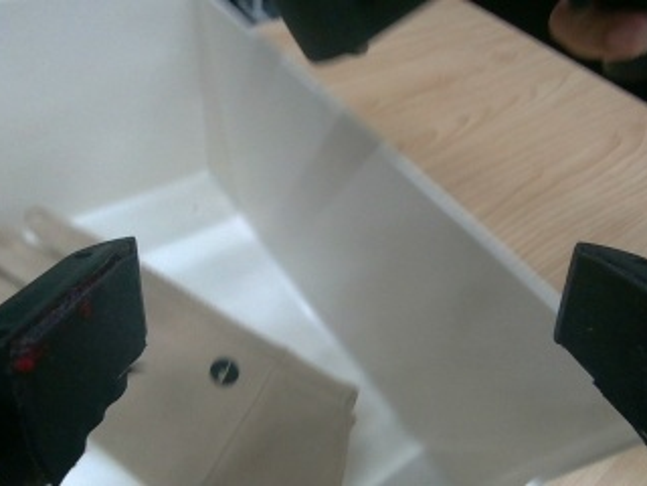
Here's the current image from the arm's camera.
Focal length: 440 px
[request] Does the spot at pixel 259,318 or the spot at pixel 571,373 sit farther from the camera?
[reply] spot at pixel 259,318
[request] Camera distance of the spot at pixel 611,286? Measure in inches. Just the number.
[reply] 3.2
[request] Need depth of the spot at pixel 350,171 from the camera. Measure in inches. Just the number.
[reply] 8.0
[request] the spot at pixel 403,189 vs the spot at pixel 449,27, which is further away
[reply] spot at pixel 449,27
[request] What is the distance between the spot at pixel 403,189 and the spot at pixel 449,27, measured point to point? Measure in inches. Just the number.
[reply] 19.4
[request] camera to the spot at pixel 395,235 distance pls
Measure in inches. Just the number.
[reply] 7.7
